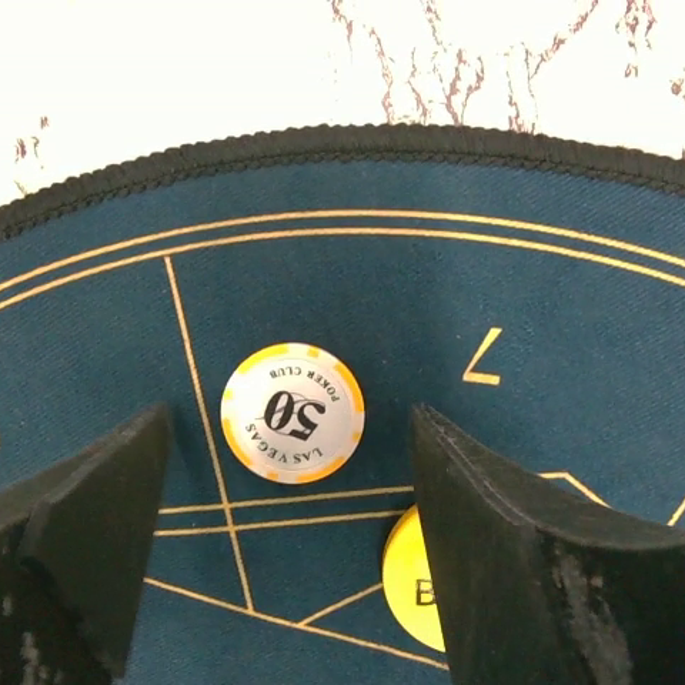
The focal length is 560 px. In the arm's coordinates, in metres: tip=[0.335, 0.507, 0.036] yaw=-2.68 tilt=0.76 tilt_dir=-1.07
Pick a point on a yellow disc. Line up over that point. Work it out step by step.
Yellow disc: at (407, 571)
Spot straight below the gripper: (292, 412)
Gap right in the image ≈ 0.031 m
Gap up in the image ≈ -0.047 m
Image right, in the arm's axes = (cos(yaw), sin(yaw)) = (cos(-2.68), sin(-2.68)) = (-0.895, -0.445)
Image up, in the arm's axes = (-sin(yaw), cos(yaw)) = (0.445, -0.895)
Move = gap right × image right + gap up × image up = 0.031 × (-0.895, -0.445) + (-0.047) × (0.445, -0.895) = (-0.049, 0.028) m
New position = tip + move = (0.335, 0.507) + (-0.049, 0.028) = (0.286, 0.535) m
Length of the move = √((-0.049)² + 0.028²) = 0.056 m
Lined up already (within 0.02 m)? 0.056 ≥ 0.02, so no
